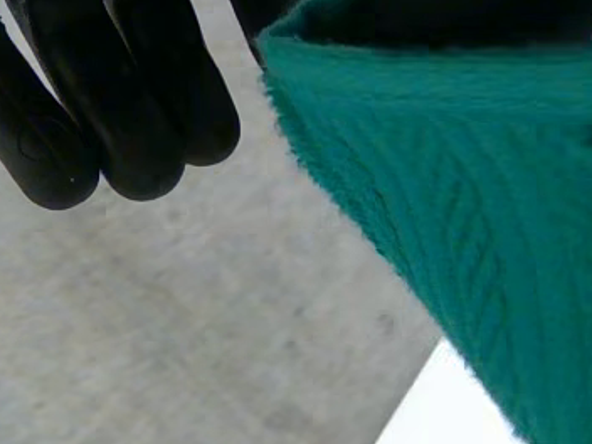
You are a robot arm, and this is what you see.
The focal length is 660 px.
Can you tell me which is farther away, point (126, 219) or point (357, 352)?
point (357, 352)
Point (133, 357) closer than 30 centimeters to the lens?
no
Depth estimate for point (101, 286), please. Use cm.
68.0 centimeters
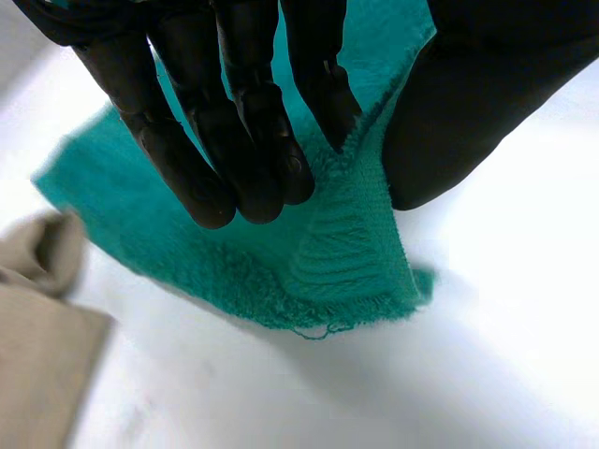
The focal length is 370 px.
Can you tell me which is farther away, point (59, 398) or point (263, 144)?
point (59, 398)
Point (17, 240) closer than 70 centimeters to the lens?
yes
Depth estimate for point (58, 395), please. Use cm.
20.2 centimeters
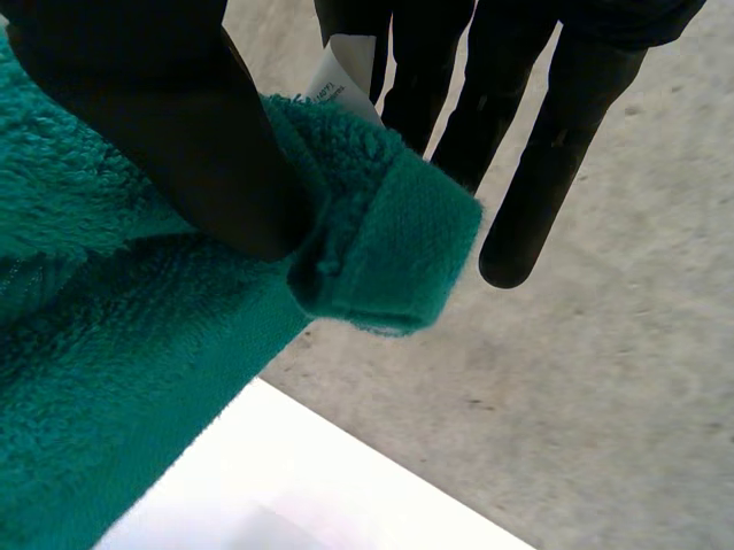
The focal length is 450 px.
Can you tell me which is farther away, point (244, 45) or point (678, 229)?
point (244, 45)
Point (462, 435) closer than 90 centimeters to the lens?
yes
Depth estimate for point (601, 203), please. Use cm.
45.7 centimeters
